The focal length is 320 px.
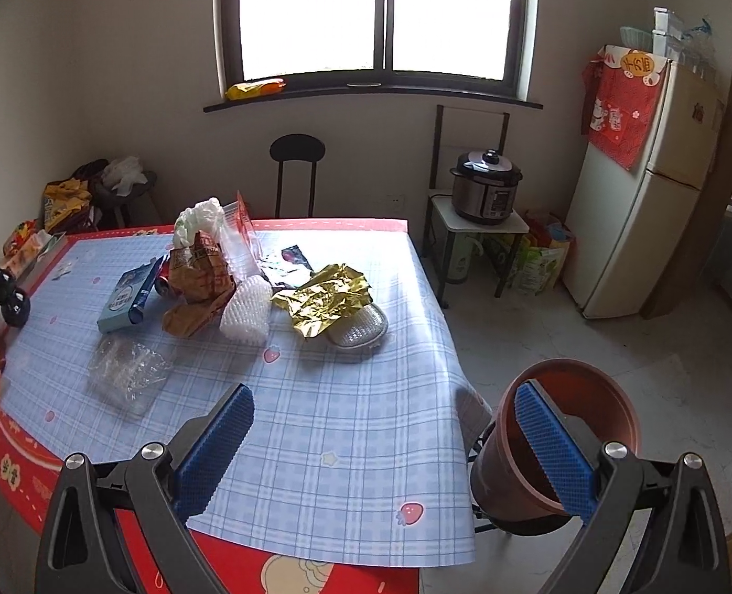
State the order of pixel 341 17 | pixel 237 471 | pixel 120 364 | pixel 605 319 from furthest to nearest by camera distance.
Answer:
1. pixel 605 319
2. pixel 341 17
3. pixel 120 364
4. pixel 237 471

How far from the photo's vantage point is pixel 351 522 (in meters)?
0.280

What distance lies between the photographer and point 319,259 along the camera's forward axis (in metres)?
0.610

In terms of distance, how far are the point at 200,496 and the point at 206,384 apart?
39.5cm

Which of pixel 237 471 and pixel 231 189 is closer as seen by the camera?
pixel 237 471

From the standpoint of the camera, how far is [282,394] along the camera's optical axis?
40.3 centimetres

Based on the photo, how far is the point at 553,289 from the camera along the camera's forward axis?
1.583 m

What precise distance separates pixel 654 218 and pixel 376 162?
133.0 centimetres

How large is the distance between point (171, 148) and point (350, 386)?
58.22 inches

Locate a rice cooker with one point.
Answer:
(486, 186)

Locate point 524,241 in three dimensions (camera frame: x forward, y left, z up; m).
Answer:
(1.419, -0.765, 0.270)

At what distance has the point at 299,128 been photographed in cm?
126.5

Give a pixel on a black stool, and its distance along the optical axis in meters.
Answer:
(298, 151), 1.178 meters

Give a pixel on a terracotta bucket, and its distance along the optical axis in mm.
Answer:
(513, 472), 336 mm

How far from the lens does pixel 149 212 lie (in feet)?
4.362

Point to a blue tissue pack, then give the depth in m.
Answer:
(124, 296), 0.472 m

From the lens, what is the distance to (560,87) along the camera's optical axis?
3.671ft

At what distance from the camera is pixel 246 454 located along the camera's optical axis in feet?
1.113

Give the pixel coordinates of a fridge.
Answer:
(641, 205)

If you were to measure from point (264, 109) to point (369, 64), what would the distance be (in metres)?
0.530

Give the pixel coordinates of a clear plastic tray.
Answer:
(126, 374)

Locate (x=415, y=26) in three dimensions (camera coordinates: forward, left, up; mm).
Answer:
(1080, -206, 1237)

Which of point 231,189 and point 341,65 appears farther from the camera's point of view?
point 231,189
